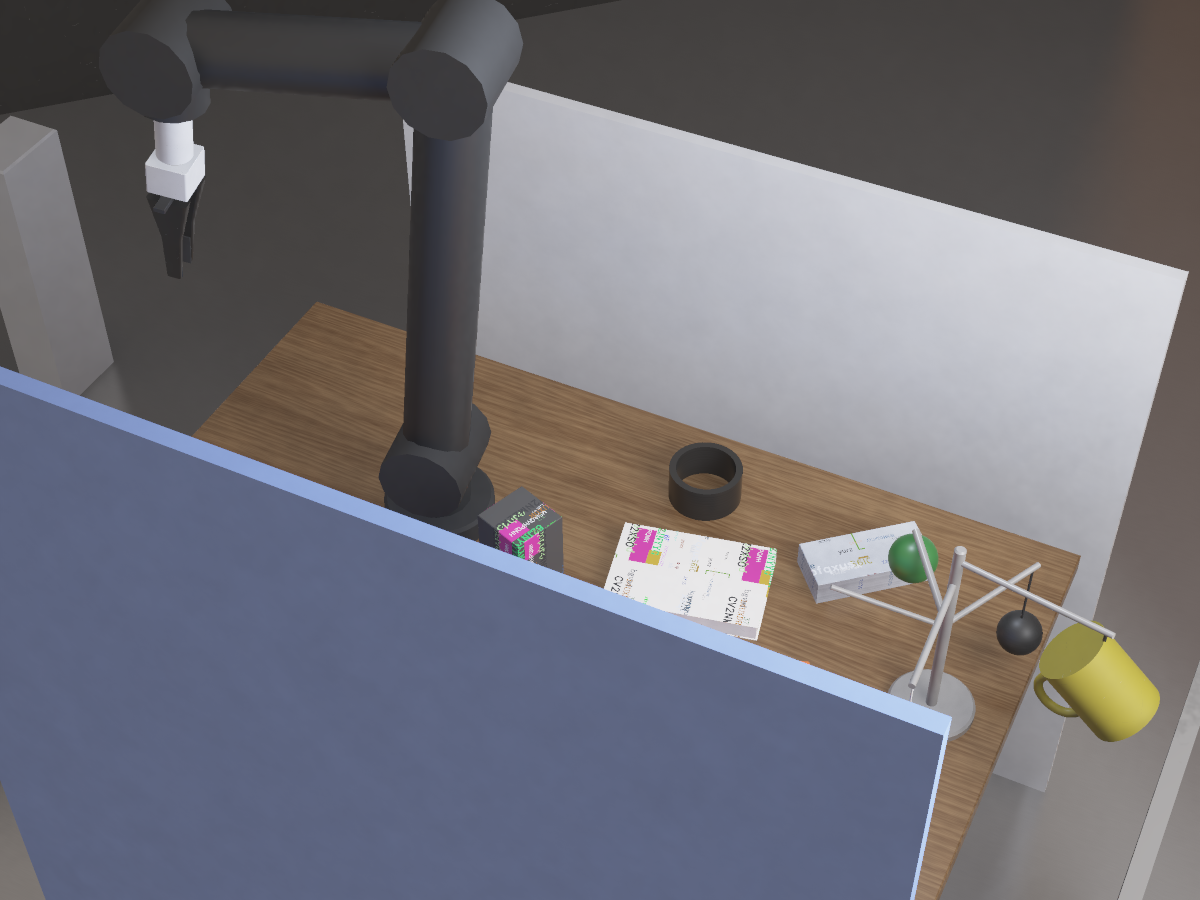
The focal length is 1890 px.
Query: Which is farther away in this picture, the box at pixel x=851, y=562 or the spot at x=822, y=833?
Result: box at pixel x=851, y=562
Query: Which is farther away in this picture, the spot at x=207, y=161 or the ball at pixel x=910, y=559?
Result: spot at x=207, y=161
Query: Which is farther away in this picture, the spot at x=816, y=115 or the spot at x=1046, y=702?
Result: spot at x=816, y=115
